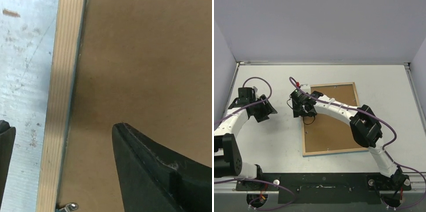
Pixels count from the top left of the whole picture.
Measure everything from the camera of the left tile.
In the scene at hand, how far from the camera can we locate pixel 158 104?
0.591ft

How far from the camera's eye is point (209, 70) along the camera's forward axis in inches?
6.93

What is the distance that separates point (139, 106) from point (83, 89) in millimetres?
40

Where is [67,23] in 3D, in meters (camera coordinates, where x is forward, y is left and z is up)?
(0.153, 0.024, 0.051)

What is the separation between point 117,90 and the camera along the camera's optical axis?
6.94 inches

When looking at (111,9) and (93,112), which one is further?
(93,112)

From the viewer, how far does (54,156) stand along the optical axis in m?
0.188

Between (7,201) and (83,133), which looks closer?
(83,133)

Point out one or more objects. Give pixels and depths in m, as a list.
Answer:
- backing board [200,59]: 0.173 m

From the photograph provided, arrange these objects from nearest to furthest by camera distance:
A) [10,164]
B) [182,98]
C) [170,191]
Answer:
1. [170,191]
2. [182,98]
3. [10,164]

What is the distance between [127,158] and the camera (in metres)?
0.120

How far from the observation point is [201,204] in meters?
0.058

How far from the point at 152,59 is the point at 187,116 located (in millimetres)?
47

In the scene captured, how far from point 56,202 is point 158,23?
6.16 inches

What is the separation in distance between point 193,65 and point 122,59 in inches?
1.80

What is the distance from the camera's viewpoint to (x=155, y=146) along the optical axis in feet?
0.341

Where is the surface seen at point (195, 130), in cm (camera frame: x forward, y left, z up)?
(18.9, -6.1, -1.7)

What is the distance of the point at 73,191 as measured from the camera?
0.207m
